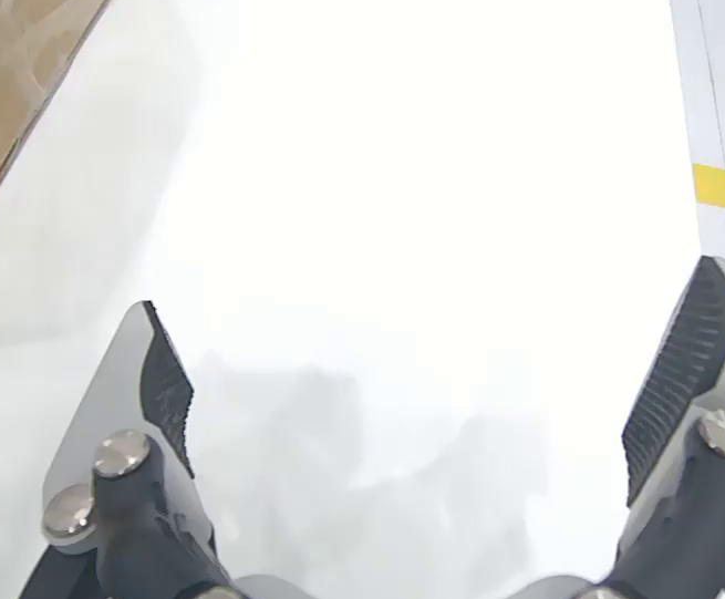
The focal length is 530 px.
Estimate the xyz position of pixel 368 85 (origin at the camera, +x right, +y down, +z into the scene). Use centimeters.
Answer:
(-0.2, -9.8, 25.0)

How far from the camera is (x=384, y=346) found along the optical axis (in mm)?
205

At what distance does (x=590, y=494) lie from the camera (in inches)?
7.38

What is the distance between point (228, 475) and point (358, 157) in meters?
0.13

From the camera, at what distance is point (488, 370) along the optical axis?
202 millimetres

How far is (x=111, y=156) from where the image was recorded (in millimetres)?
231

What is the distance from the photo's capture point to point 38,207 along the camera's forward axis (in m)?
0.22

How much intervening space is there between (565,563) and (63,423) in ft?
0.57

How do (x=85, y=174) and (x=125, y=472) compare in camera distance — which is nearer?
(x=125, y=472)

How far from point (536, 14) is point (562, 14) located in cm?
1.6

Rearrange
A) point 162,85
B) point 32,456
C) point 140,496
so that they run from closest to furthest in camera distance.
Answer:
point 140,496
point 32,456
point 162,85

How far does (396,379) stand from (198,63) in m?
0.17

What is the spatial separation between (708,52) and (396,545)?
1.41 metres

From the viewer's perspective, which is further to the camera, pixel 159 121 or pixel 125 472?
pixel 159 121

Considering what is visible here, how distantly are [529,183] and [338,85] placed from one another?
0.10m

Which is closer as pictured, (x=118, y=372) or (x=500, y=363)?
(x=118, y=372)

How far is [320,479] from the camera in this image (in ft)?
0.61

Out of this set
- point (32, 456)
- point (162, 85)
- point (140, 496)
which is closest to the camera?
point (140, 496)

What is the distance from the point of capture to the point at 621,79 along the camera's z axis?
0.26 m

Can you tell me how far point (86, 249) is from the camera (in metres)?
0.22

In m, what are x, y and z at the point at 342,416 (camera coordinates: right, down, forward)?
(-0.009, 0.044, 0.194)

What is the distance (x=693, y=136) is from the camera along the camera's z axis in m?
1.02

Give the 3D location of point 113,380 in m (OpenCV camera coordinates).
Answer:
(-0.045, 0.015, 0.102)
